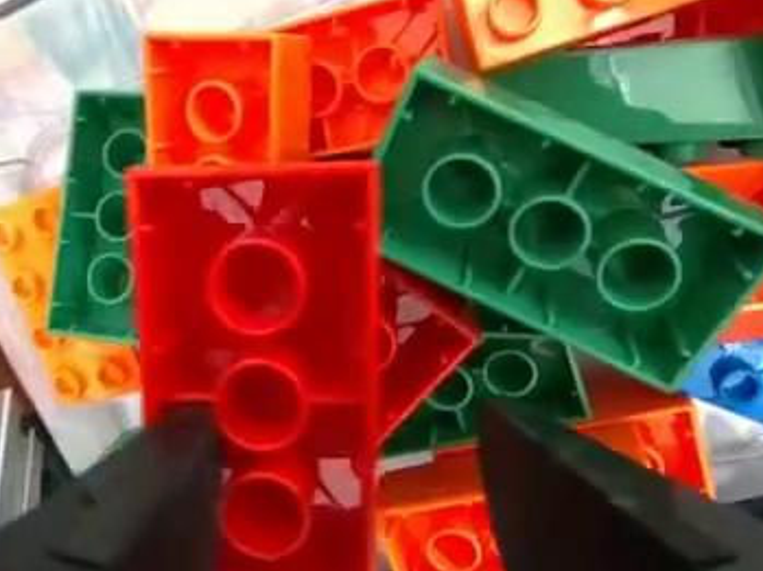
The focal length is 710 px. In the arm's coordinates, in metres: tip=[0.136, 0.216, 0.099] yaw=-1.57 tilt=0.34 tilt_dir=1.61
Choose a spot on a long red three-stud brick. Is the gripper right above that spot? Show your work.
Long red three-stud brick: pixel (261, 381)
Going straight down, the gripper lands at: (366, 426)
Offset right in the image: about -0.011 m
Offset up in the image: about 0.013 m
Image right, in the arm's axes = (cos(yaw), sin(yaw)) = (cos(-1.57), sin(-1.57)) = (0.001, -1.000)
Image up, in the arm's axes = (-sin(yaw), cos(yaw)) = (1.000, 0.001)
Move = offset right * image right + offset up * image up = -0.011 * (0.001, -1.000) + 0.013 * (1.000, 0.001) = (0.013, 0.011) m
Goal = tip + move = (0.136, 0.216) + (0.013, 0.011) = (0.149, 0.227) m
Length of the move = sqrt(0.013^2 + 0.011^2) = 0.017 m
Lined up (within 0.02 m)? 0.017 < 0.02, so yes
